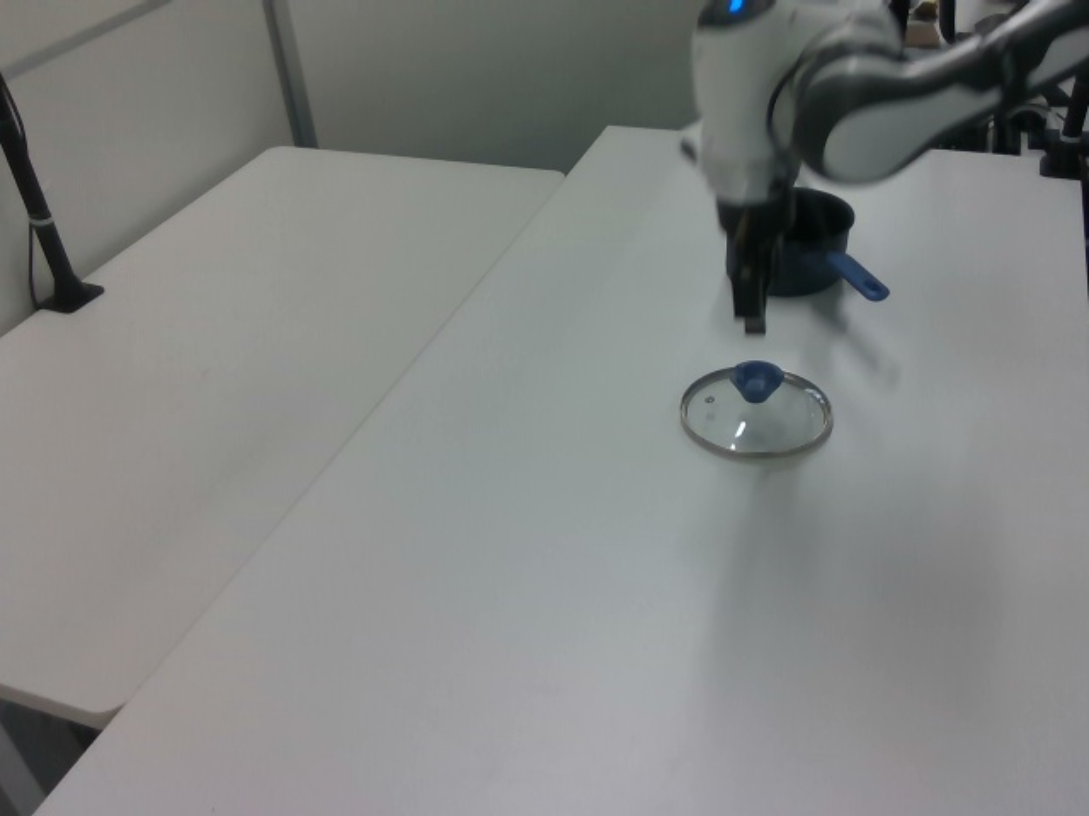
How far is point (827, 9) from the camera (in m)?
0.851
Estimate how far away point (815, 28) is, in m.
0.853
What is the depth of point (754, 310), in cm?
101.5
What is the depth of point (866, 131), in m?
0.793
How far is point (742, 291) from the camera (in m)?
1.008
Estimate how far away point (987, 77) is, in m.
0.773
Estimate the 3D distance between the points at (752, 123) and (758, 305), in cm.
18.8
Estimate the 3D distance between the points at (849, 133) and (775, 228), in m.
0.197
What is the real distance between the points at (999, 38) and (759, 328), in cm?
37.2
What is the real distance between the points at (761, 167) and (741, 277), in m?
0.114
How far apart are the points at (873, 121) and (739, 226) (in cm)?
21.5
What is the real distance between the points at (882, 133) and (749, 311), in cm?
26.3
